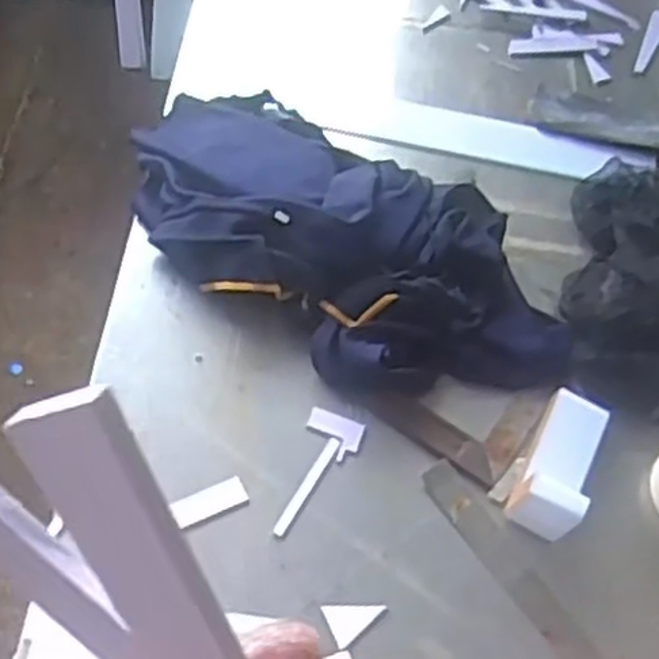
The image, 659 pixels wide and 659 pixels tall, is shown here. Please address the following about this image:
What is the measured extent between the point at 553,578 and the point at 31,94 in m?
1.647

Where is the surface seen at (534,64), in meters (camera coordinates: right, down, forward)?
(0.210, -0.271, 0.972)

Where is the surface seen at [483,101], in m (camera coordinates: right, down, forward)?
(0.152, -0.226, 0.942)

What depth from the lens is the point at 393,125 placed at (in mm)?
914

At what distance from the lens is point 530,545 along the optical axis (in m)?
0.695

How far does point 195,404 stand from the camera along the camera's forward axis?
2.410ft

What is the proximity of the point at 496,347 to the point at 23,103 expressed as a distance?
4.879 feet

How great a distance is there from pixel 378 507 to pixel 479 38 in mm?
540

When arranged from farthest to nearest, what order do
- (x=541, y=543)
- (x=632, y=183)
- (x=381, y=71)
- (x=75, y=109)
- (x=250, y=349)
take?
(x=75, y=109) → (x=381, y=71) → (x=632, y=183) → (x=250, y=349) → (x=541, y=543)

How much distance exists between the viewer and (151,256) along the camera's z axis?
806mm

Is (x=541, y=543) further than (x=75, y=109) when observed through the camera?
No

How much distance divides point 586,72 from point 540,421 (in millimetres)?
418

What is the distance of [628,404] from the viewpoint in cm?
74.0

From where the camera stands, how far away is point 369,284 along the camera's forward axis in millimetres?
747

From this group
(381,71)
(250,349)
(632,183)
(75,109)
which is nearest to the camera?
(250,349)

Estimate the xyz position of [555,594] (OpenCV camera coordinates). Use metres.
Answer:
(0.162, 0.191, 0.678)

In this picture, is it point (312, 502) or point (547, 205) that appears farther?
point (547, 205)

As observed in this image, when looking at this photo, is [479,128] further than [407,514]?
Yes

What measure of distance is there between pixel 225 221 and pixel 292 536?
253 millimetres

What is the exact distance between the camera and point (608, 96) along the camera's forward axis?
94.8 centimetres

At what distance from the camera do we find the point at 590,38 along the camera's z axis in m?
1.002

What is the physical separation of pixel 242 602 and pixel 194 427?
142mm

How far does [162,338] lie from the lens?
0.764m
